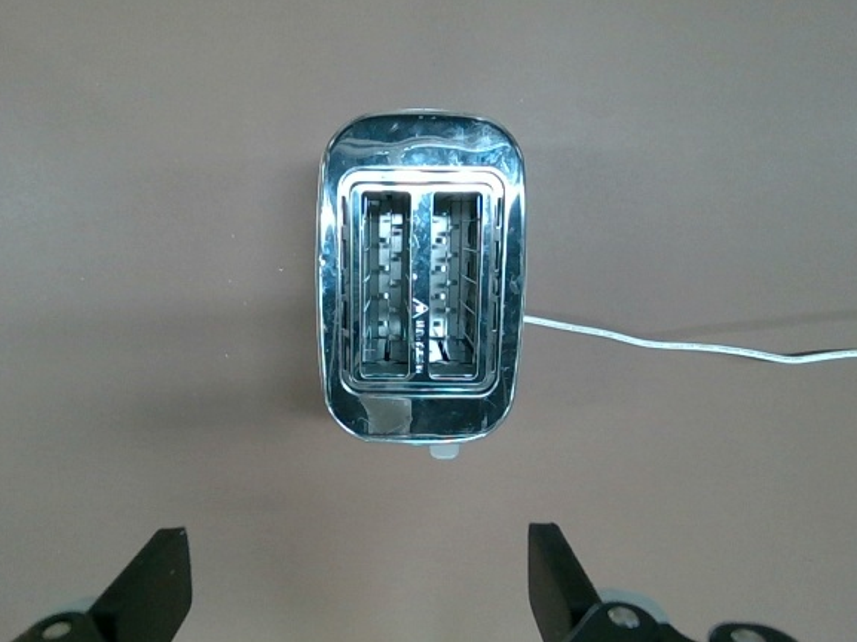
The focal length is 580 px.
Prompt: How long is a straight line from the fingertips to the toaster near (424, 271)? Reply in plain English.
Response: 11.1 in away.

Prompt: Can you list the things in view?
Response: Toaster, white cord, black gripper fingers, plain brownish-grey surface

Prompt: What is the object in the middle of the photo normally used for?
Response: It is used to brown slices of bread.

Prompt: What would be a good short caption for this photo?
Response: Shiny two-slot toaster from above

